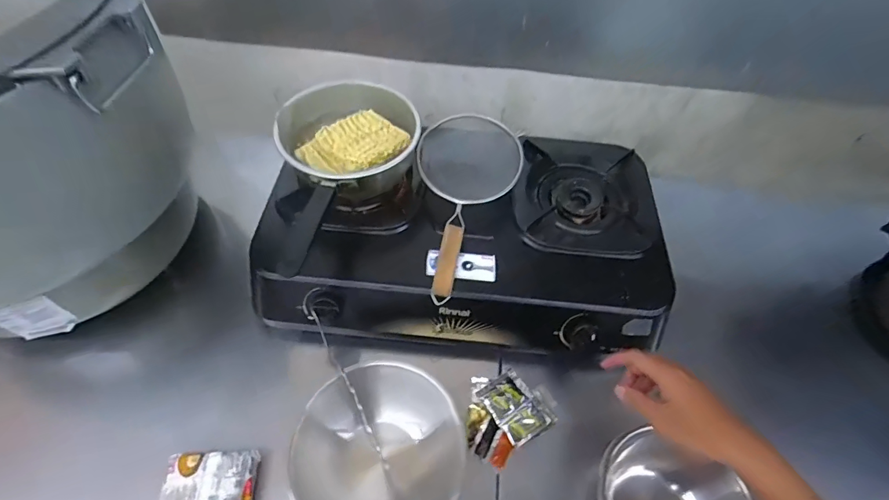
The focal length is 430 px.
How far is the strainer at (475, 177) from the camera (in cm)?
62.5
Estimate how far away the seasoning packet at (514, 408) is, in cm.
58.6
